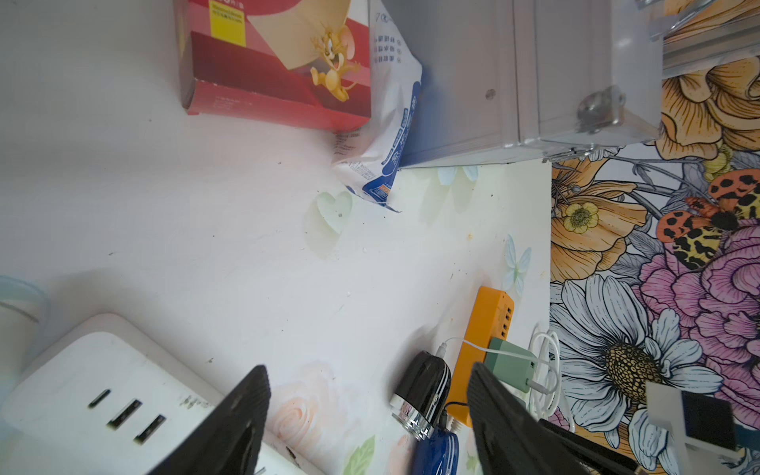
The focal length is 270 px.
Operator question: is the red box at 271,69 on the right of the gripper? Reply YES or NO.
NO
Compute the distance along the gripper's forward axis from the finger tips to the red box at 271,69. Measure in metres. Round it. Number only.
0.10
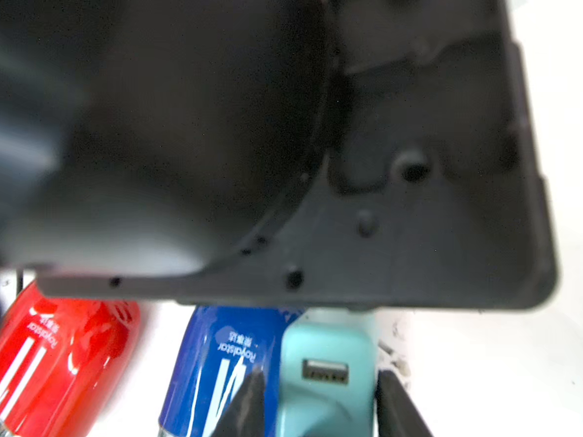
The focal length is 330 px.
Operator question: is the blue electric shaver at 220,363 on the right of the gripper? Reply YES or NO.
NO
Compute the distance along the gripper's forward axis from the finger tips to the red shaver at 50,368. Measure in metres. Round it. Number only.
0.03
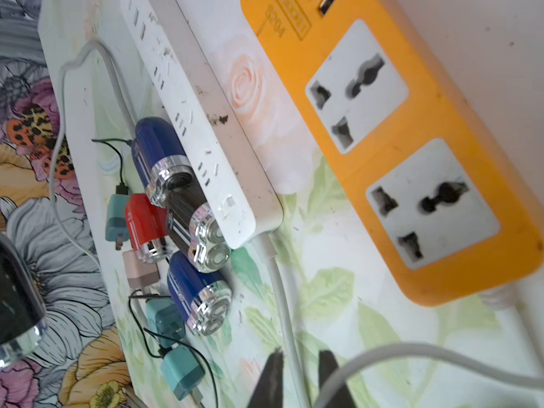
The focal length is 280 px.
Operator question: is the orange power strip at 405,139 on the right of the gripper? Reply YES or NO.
YES
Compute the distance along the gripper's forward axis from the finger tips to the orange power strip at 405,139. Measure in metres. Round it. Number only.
0.04
